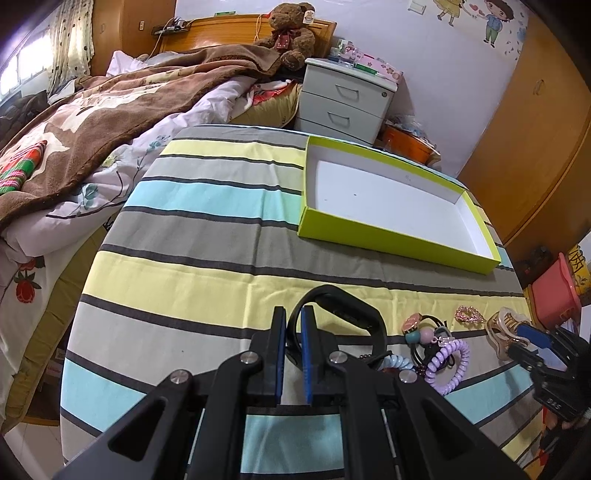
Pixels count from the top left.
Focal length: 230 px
Measure the straight-line distance from the grey nightstand @ (x=344, y=99) to the empty lime-green box @ (x=388, y=235).
89.4cm

What is the distance between the camera and the empty lime-green box @ (x=388, y=235)?
18.9cm

How long would a straight line from the striped table @ (x=191, y=281) to the surface at (x=257, y=417) be?
10.9cm

